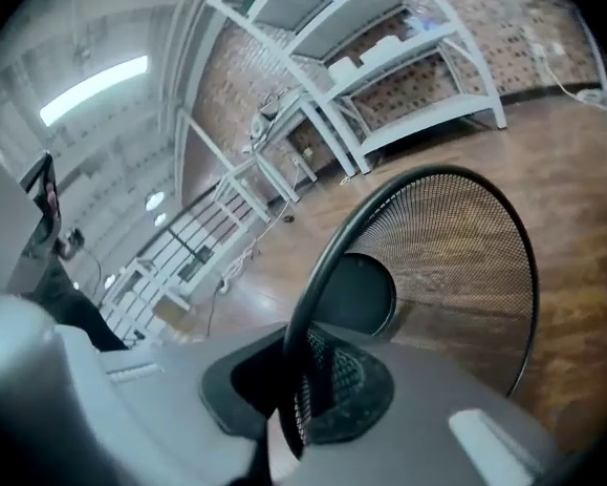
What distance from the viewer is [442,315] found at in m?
0.237

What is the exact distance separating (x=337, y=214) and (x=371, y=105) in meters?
1.116

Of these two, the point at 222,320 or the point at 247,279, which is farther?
the point at 247,279

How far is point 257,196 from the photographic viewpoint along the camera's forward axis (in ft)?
8.850

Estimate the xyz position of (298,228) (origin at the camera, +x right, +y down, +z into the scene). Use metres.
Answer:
(-0.036, -0.101, 1.079)

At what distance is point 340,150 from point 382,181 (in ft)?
1.507

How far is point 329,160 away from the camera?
1.666m

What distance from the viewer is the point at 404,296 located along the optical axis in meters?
0.324

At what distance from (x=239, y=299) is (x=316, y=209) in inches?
30.82

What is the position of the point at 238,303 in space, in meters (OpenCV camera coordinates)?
(-0.358, 0.334, 0.807)

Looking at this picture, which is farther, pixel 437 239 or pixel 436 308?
pixel 437 239

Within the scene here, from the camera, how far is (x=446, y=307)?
24.3 cm

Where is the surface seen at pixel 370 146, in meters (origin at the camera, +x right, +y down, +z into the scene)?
(0.423, -0.613, 0.876)

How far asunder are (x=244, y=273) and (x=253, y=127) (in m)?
1.206

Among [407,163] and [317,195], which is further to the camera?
[317,195]

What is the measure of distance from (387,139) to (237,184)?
4.787ft

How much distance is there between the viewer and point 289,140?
5.566 feet

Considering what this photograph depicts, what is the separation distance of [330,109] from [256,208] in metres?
1.234

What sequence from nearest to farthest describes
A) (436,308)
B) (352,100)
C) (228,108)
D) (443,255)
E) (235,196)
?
(436,308) < (443,255) < (352,100) < (228,108) < (235,196)

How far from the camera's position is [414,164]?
27.65 inches

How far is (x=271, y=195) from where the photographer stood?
253.6 cm

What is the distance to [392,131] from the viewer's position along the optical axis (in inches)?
30.72

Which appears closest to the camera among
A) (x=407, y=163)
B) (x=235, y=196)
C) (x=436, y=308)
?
(x=436, y=308)
